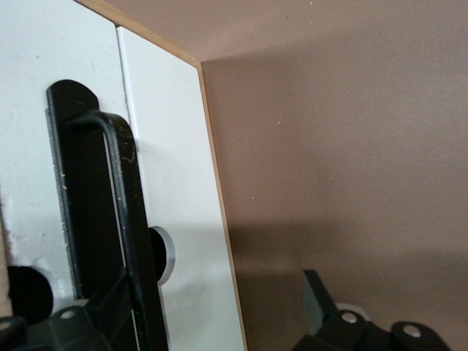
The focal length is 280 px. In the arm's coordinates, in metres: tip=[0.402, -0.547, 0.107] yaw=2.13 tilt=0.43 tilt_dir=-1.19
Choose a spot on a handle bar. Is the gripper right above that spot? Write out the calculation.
Handle bar: at (125, 211)
Going straight down, the gripper lands at: (276, 240)
Error right in the image ≈ -0.023 m
Error up in the image ≈ 0.048 m
Image right, in the arm's axes = (cos(yaw), sin(yaw)) = (cos(2.13), sin(2.13)) = (-0.531, 0.848)
Image up, in the arm's axes = (-sin(yaw), cos(yaw)) = (-0.848, -0.531)
Move = error right × image right + error up × image up = -0.023 × (-0.531, 0.848) + 0.048 × (-0.848, -0.531) = (-0.028, -0.045) m
New position = tip + move = (0.402, -0.547) + (-0.028, -0.045) = (0.374, -0.592) m
Distance to move = √((-0.028)² + (-0.045)²) = 0.053 m
Lined up (within 0.02 m)? 0.053 ≥ 0.02, so no
